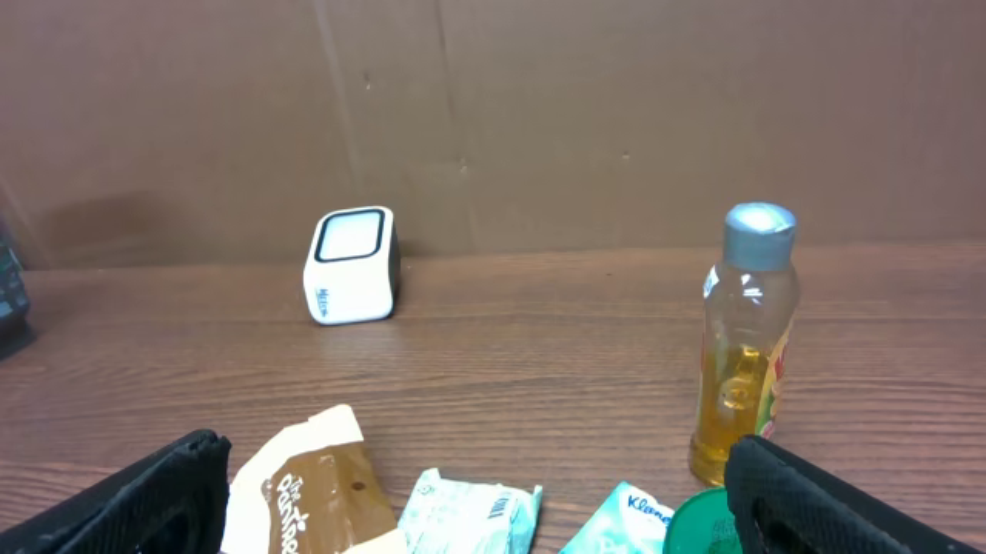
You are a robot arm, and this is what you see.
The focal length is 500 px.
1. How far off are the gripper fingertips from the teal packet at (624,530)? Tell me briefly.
19.0 centimetres.
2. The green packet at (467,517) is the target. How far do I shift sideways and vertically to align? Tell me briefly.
Jog 1.2 centimetres to the left and 16.2 centimetres down.
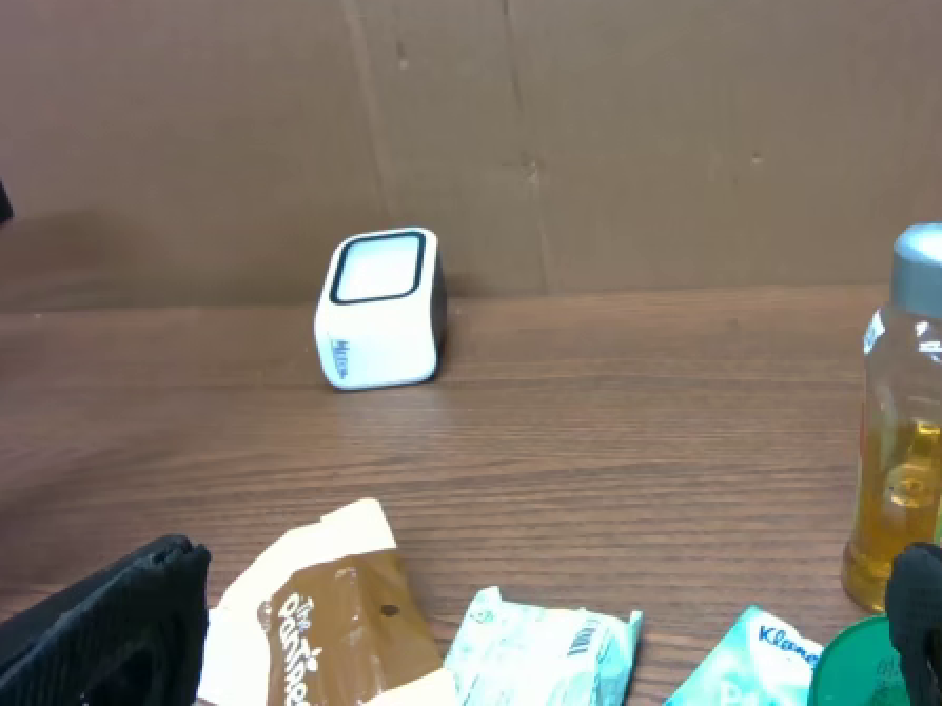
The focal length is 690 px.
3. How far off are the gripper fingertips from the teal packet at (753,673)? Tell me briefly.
18.9 centimetres.
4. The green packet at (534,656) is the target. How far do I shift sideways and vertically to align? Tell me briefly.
Jog 1.2 centimetres to the left and 16.1 centimetres down.
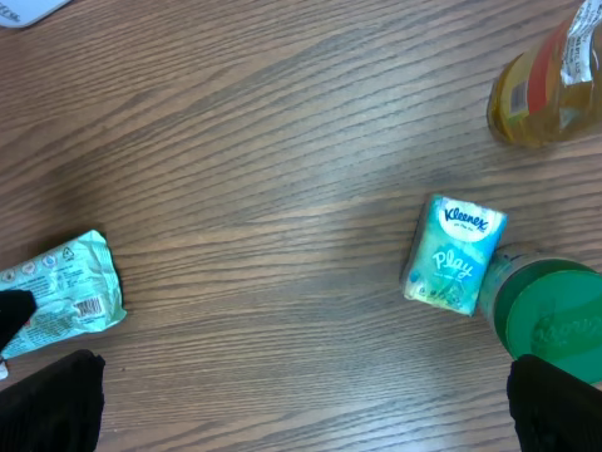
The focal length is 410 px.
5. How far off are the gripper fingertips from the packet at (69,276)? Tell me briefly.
31.1 centimetres.
